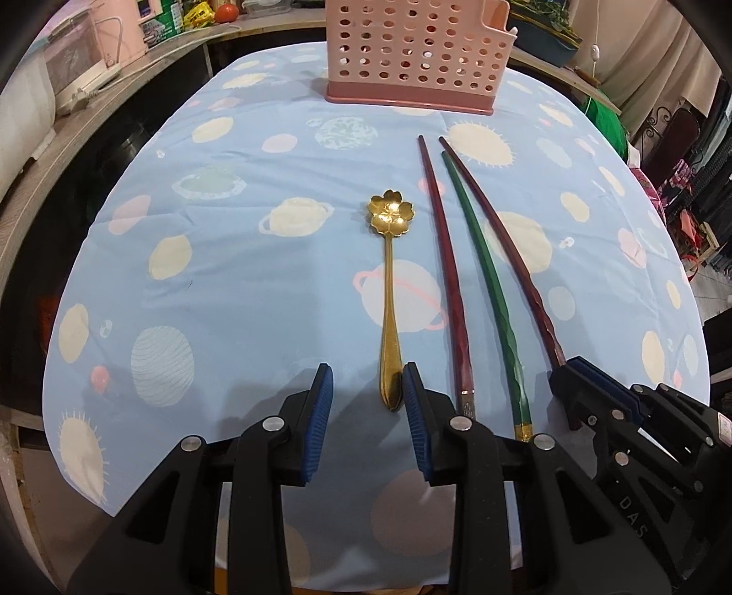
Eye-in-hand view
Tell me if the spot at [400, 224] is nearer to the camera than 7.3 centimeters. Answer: No.
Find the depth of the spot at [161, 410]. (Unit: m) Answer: 0.111 meters.
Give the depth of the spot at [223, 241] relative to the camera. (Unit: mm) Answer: 156 millimeters.
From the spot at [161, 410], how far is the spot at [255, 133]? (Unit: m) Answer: 0.228 meters.
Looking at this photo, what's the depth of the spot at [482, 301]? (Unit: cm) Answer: 14.8 centimeters.
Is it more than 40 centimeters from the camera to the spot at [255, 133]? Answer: No.
